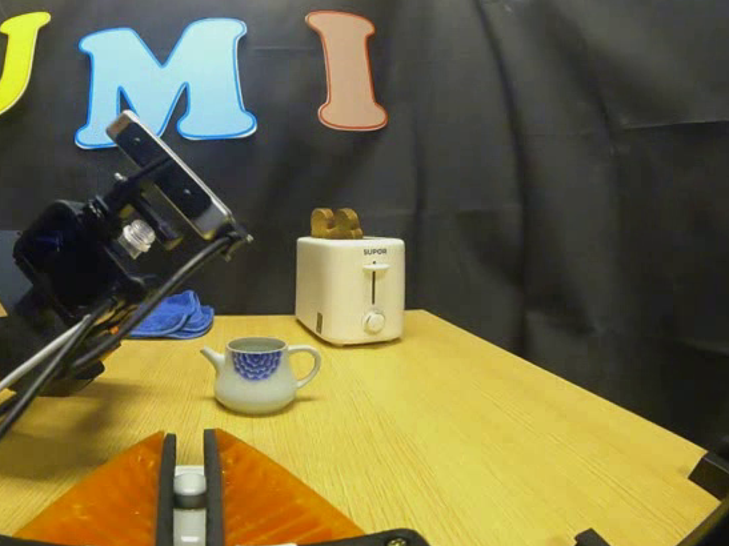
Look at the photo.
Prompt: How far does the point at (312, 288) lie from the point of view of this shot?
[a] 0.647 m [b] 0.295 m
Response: [a]

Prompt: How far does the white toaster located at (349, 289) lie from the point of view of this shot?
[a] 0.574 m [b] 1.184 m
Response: [a]

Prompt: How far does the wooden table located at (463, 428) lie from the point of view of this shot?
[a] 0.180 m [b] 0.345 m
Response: [b]

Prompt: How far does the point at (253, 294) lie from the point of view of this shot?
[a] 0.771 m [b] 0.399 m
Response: [a]

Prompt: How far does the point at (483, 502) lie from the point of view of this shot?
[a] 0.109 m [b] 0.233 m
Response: [b]

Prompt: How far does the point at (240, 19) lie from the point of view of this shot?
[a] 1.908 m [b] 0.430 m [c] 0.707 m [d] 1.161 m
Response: [c]

